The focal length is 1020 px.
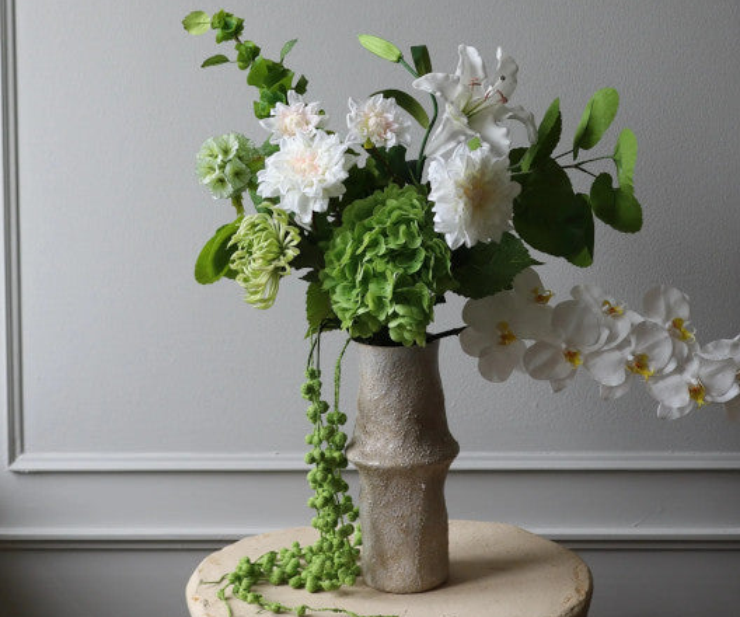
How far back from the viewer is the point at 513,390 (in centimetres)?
191

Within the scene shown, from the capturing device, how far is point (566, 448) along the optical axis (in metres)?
1.92

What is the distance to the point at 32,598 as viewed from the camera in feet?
6.62

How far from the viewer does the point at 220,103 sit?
6.27ft

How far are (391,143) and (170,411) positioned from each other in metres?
0.92

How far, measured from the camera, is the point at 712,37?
184 centimetres

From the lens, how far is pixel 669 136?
1865 millimetres

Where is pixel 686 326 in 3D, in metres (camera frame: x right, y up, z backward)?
(0.45, -0.03, -1.46)

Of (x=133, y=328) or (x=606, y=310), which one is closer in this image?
(x=606, y=310)

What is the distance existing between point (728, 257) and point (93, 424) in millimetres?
1242

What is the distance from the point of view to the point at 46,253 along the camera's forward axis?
1.96 metres

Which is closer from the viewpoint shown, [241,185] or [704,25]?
[241,185]

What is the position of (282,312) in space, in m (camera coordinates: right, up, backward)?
(-0.17, -0.01, -1.93)

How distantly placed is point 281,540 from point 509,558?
0.35 m

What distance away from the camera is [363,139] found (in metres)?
1.22

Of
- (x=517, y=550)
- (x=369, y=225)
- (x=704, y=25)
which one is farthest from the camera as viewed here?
(x=704, y=25)

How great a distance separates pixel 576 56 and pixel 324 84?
467mm

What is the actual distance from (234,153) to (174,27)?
29.5 inches

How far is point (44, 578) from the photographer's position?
2.01 metres

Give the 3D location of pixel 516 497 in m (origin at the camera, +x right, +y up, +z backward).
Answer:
(0.28, -0.36, -1.93)

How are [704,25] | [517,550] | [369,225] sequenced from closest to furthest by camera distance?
[369,225], [517,550], [704,25]

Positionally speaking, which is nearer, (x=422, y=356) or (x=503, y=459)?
(x=422, y=356)

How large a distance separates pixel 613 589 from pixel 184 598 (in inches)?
32.5
